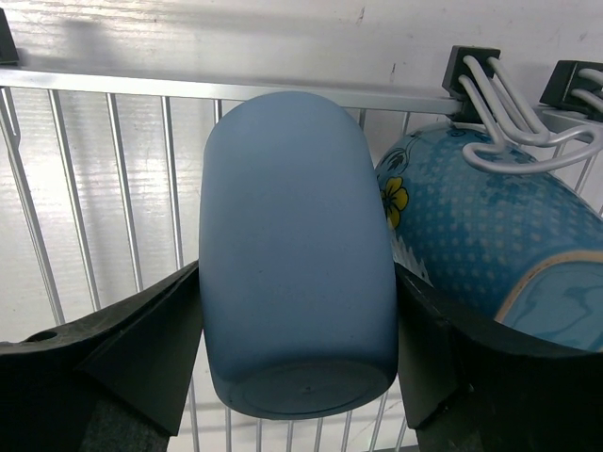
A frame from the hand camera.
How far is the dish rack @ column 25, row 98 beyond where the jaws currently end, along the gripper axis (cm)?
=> around 9.9 cm
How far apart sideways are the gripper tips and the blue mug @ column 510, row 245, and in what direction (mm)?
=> 68 mm right
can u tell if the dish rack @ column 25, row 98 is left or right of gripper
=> left
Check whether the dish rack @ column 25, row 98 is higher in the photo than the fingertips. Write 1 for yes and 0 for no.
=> 1
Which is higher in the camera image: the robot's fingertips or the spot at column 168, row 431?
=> the robot's fingertips
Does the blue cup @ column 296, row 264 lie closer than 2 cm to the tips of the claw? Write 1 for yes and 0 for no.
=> 0
